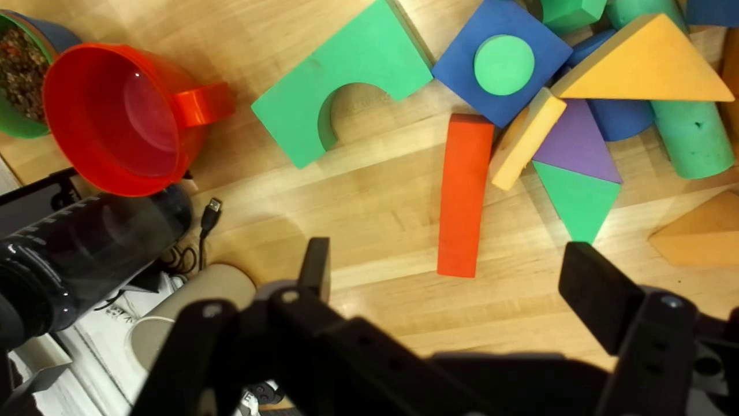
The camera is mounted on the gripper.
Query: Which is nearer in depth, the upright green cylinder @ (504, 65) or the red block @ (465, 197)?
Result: The upright green cylinder
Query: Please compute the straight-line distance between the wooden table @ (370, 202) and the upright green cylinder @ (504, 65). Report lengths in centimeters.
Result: 20.2 centimeters
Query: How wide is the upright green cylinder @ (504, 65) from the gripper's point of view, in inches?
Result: 1.5 inches
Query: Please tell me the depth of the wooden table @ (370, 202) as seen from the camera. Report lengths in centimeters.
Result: 44.0 centimeters
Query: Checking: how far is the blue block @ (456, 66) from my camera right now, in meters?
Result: 0.333 meters
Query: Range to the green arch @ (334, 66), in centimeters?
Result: 35.5 centimeters
